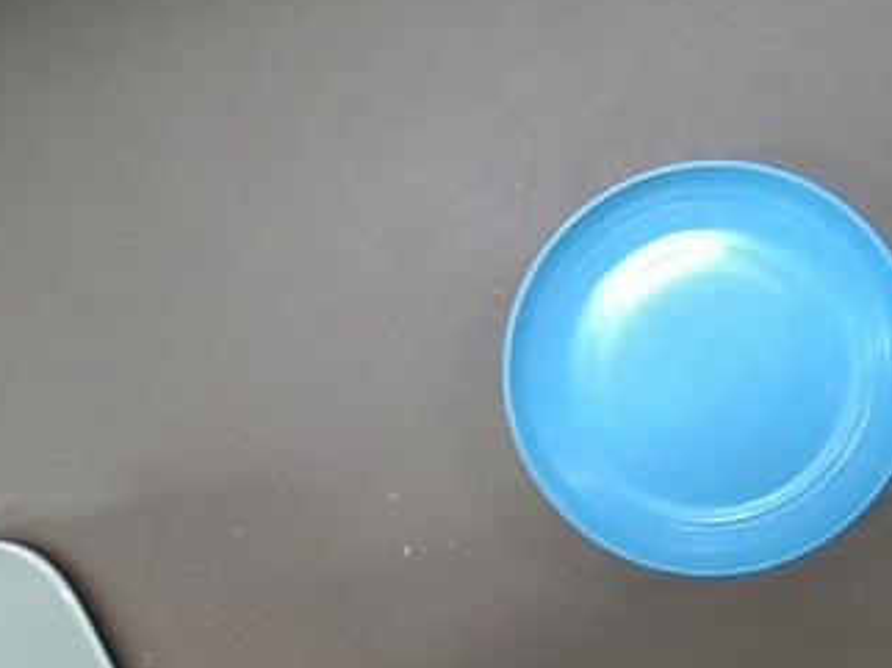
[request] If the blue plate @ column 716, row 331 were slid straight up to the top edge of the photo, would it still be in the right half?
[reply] Yes.
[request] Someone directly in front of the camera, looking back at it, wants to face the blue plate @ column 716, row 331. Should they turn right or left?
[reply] Left.
